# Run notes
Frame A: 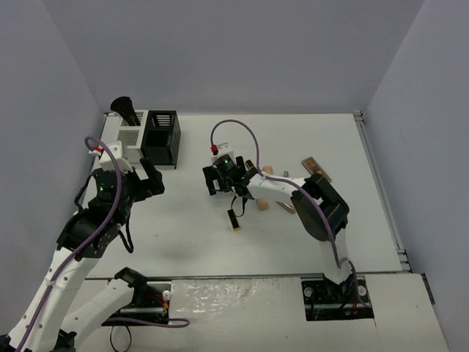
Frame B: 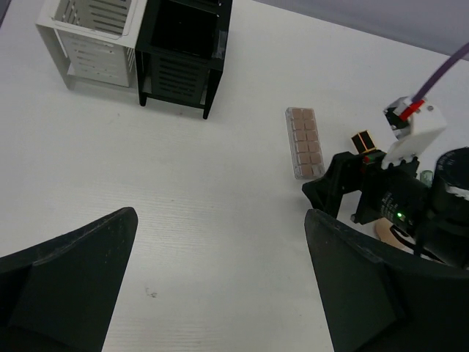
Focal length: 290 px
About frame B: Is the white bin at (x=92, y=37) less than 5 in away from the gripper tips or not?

No.

